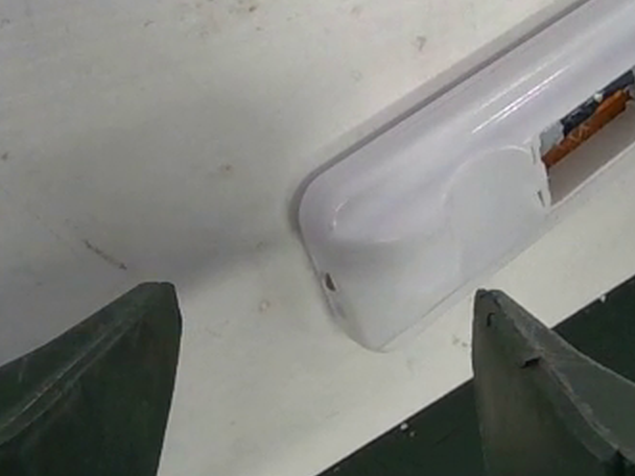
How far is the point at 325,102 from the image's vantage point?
0.604ft

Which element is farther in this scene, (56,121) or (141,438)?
(56,121)

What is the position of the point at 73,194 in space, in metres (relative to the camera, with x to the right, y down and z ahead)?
(-0.046, -0.008, 0.159)

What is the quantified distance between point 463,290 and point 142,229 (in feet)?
0.263

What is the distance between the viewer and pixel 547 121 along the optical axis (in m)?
0.196

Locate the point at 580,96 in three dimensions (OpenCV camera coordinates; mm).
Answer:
(64, -35, 199)

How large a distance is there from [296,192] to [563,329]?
12.2 centimetres

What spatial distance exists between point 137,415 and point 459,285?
0.098 metres

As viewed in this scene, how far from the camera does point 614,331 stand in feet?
0.940

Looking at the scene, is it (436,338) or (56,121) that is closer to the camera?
(56,121)

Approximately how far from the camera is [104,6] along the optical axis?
5.90 inches

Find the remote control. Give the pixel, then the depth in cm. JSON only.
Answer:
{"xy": [465, 167], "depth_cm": 18.8}

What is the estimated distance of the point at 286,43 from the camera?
0.568ft

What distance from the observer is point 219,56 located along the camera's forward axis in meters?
0.166

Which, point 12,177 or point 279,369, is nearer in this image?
point 12,177

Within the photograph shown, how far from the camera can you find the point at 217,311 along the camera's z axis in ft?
0.617

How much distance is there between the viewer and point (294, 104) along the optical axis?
0.590 ft

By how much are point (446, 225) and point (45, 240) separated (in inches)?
3.37
